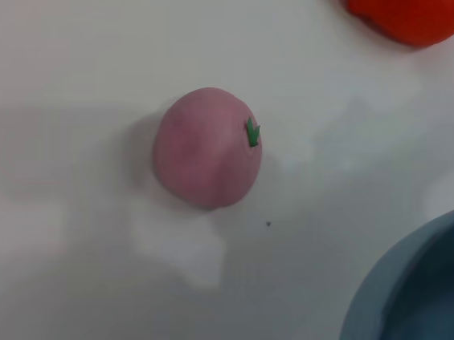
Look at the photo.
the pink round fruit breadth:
5.9 cm.
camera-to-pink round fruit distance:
23.7 cm.
